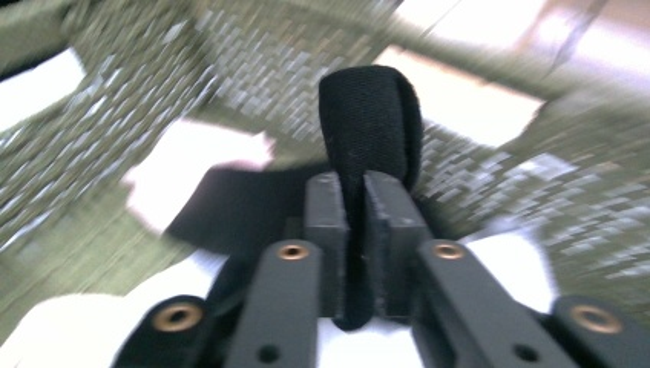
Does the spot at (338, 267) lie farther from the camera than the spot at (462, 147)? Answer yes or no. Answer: No.
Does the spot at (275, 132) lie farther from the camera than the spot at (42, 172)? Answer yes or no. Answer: Yes.
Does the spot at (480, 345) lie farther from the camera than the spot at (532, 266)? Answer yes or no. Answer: No.
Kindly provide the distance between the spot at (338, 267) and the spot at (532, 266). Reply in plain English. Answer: They're about 155 mm apart.
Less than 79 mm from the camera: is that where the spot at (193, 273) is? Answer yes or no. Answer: No.
